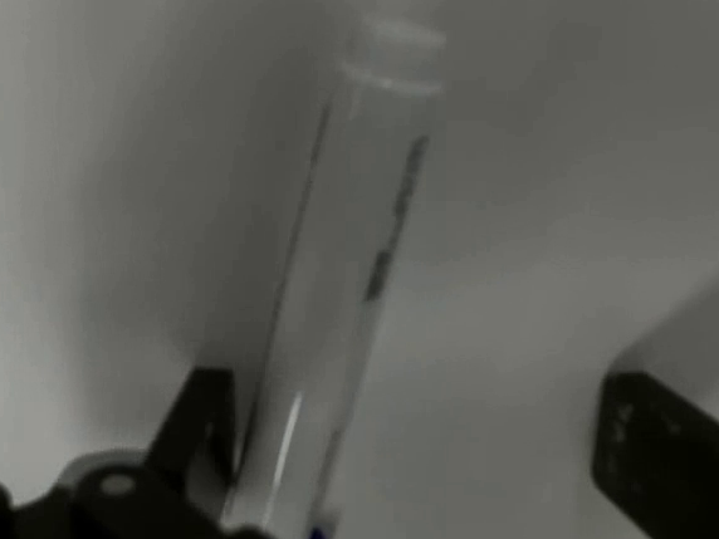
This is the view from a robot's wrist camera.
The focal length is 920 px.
How far back from the lens is pixel (298,143)?
The distance between the lens and pixel (298,143) is 14.2 cm.
camera to pixel (63,351) distance pls
Measured from the camera, pixel (63,351) is 15.3 cm away.
Please tell me the depth of pixel (234,69) as seen from the camera.
From the lens, pixel (234,69) is about 13.5 cm away.
What is the distance between the camera and pixel (213,449)?
The depth of pixel (213,449) is 14.1 cm.
Which of pixel (640,24) and pixel (712,390) is at the front, depth-wise?
Of pixel (640,24) and pixel (712,390), the shallower in depth is pixel (640,24).
Pixel (298,143) from pixel (213,449), distance?
The segment joining pixel (298,143) and pixel (213,449) has a length of 4.9 cm.
Determine whether pixel (377,195) is located at a distance greater than 25 cm from the camera.
Nope
